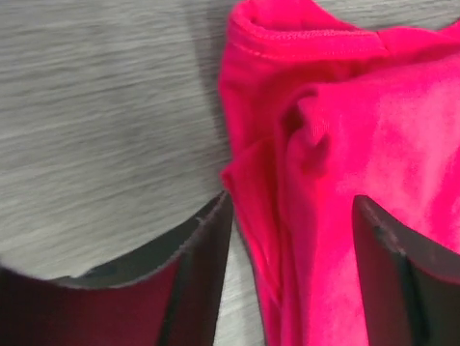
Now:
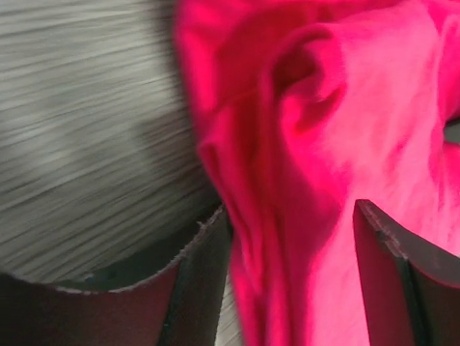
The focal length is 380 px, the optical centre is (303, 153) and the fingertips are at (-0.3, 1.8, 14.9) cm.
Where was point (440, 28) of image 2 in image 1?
out of view
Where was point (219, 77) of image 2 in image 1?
[250, 121]
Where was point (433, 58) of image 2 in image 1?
out of view
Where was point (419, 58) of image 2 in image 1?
[459, 109]
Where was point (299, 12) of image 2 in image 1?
[327, 69]
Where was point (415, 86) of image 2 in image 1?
[459, 136]
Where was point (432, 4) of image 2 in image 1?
out of view
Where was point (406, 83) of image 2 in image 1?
[443, 133]
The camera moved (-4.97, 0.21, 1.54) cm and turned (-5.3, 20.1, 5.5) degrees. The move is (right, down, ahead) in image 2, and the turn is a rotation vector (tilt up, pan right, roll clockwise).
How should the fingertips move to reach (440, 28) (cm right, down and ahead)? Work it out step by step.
Same point in image 1: out of view, so can't triangulate
Depth by eye: about 20.7 cm
Right of the camera = (x - centre x) * depth / focal length = (440 - 303) * 20.7 / 380 = 7.5 cm
Down from the camera = (y - centre y) * depth / focal length = (28 - 153) * 20.7 / 380 = -6.8 cm
Offset = (right, down, depth) - fingertips = (7.5, -6.8, 20.7) - (-0.3, 1.8, 14.9) = (7.8, -8.6, 5.8) cm
Between the fingers? no
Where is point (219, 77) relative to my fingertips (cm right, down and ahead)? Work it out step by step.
Same point in image 1: (250, 121)
Lens distortion: small
Corrected for the turn = (250, 121) rotated by (5.3, -20.1, -5.5) degrees = (94, 92)
Shift in x = 94 - 219 = -125 px
Pixels from centre = 94 - 303 = -209 px
Depth = (focal length * move right - pixels from centre * move ahead) / shift = (380 * (-4.97) - (-209) * 1.54) / (-125) = (-1888.6 - (-321.86)) / (-125) = -1566.74 / (-125) = 12.5 cm
Right of the camera = (x - centre x) * depth / focal length = (219 - 303) * 12.5 / 380 = -2.8 cm
Down from the camera = (y - centre y) * depth / focal length = (77 - 153) * 12.5 / 380 = -2.5 cm
Offset = (right, down, depth) - fingertips = (-2.8, -2.5, 12.5) - (-0.3, 1.8, 14.9) = (-2.5, -4.3, -2.4) cm
Between the fingers? no
